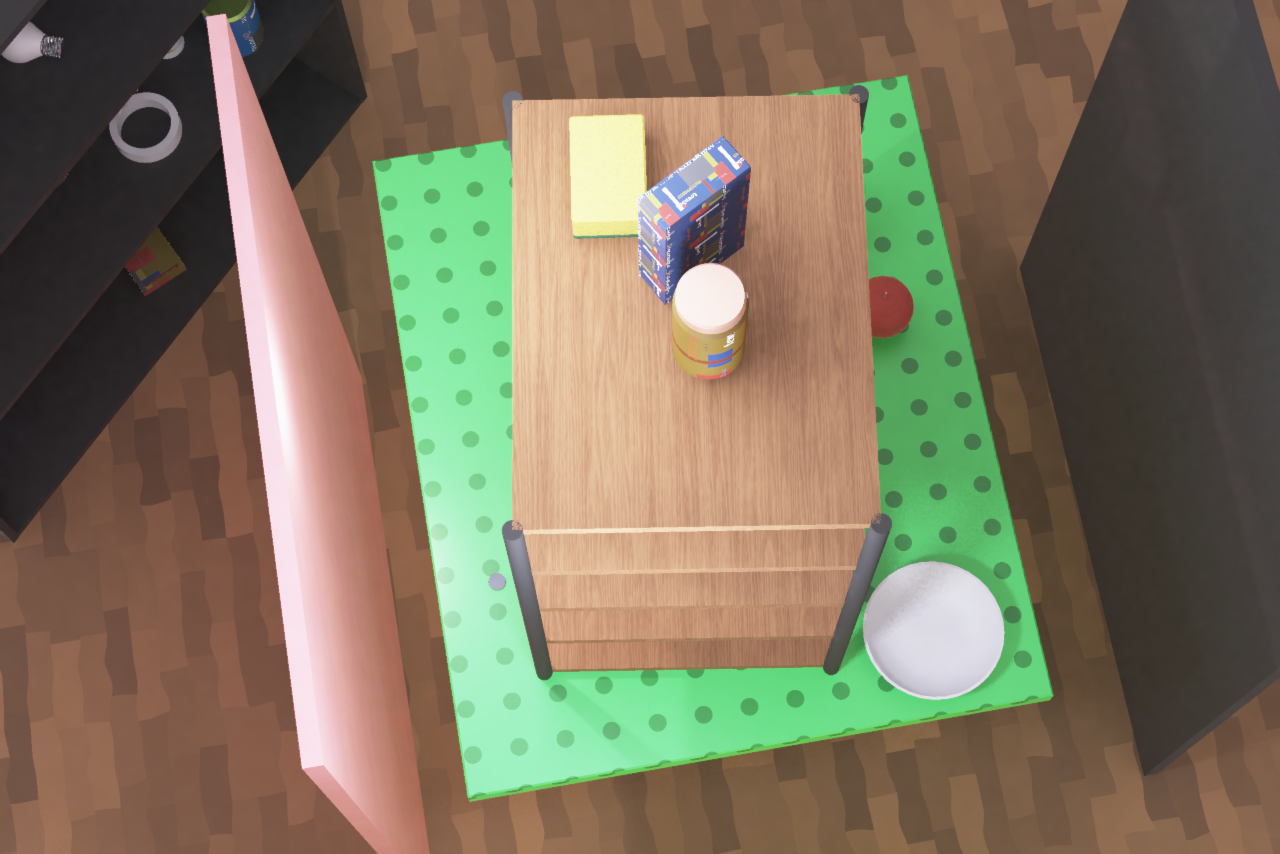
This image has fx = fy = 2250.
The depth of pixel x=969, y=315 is 3.43 metres.
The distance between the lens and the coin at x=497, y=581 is 2.53 metres.
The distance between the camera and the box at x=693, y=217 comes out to 1.86 metres.
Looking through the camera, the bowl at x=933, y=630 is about 2.51 metres away.
